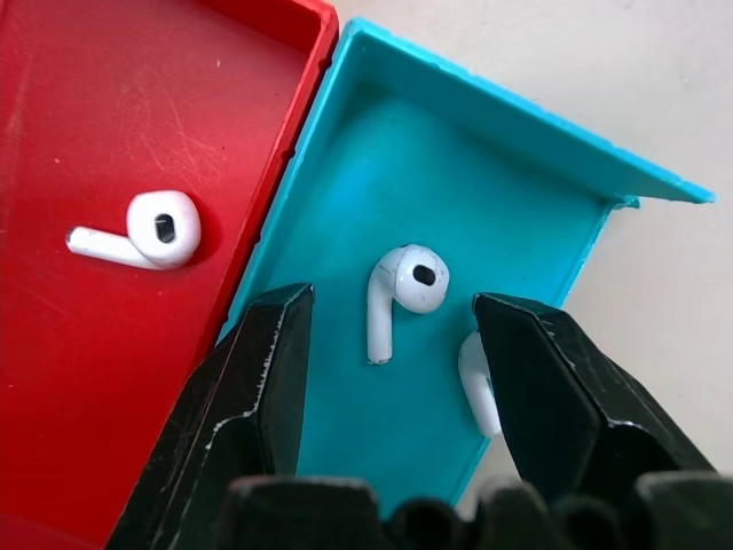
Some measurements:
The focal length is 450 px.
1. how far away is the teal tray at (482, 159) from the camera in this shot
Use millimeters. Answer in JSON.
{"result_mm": 109}
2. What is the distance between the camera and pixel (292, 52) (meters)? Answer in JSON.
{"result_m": 0.106}
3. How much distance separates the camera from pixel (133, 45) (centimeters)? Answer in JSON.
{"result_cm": 10.5}
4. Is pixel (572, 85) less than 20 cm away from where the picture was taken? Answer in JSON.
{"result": true}
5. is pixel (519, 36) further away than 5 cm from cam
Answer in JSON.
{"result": true}
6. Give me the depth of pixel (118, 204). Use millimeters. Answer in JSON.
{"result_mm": 109}
